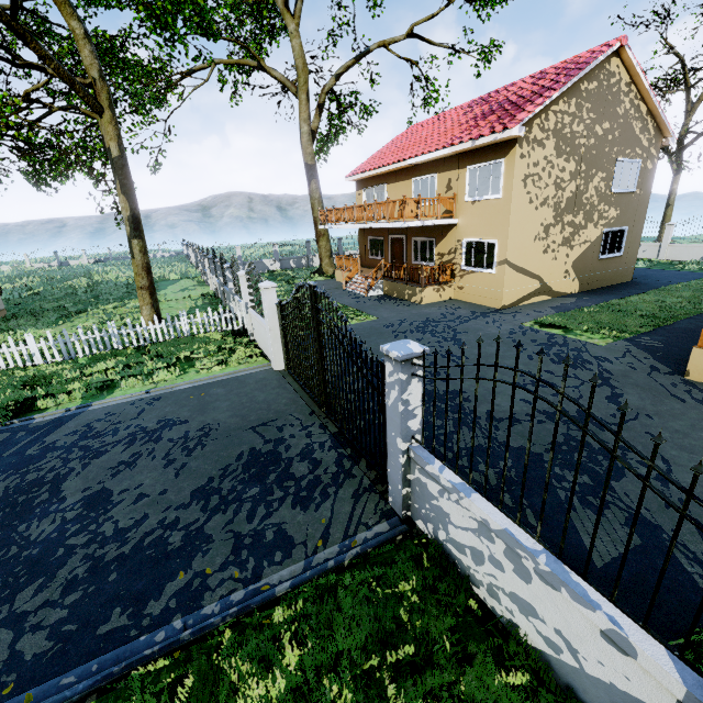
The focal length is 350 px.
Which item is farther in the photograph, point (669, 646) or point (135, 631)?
point (135, 631)

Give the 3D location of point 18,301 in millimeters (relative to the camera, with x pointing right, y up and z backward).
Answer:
(-21814, 3270, -23000)

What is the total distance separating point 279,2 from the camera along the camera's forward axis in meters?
22.5

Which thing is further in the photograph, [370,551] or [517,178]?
[517,178]

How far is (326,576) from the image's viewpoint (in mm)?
4078

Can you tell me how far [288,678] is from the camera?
321cm

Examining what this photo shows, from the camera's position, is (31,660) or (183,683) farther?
(31,660)

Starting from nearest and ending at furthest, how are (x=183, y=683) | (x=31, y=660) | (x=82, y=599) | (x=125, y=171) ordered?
(x=183, y=683) → (x=31, y=660) → (x=82, y=599) → (x=125, y=171)

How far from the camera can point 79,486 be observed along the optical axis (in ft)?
19.6

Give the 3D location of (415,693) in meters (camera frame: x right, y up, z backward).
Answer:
(0.56, -2.97, -3.05)

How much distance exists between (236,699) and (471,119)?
2052 centimetres

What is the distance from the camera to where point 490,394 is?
8.21m

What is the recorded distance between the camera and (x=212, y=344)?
1238 cm

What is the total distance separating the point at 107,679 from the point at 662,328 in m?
15.7

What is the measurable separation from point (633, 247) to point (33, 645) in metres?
24.9

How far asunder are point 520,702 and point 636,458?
4.60 m

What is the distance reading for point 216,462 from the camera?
6355 millimetres

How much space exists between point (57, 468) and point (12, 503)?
86 centimetres

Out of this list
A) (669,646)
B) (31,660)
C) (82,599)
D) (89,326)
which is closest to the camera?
(669,646)

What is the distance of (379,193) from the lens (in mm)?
25016

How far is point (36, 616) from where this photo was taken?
3959 mm

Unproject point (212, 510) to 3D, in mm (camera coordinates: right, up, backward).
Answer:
(-2095, -2394, -5301)

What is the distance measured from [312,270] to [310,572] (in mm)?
27600
